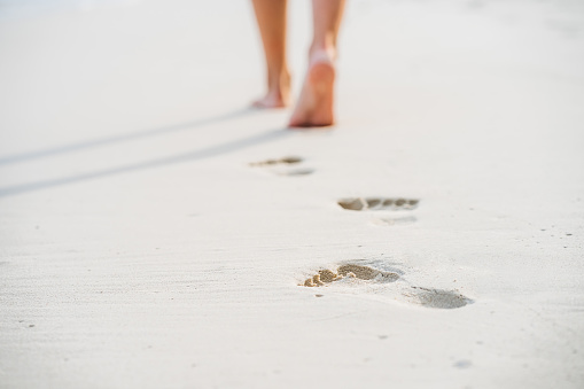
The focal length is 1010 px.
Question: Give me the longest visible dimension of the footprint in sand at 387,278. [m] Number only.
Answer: 0.23

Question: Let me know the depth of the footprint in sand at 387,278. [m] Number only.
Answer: 1.42

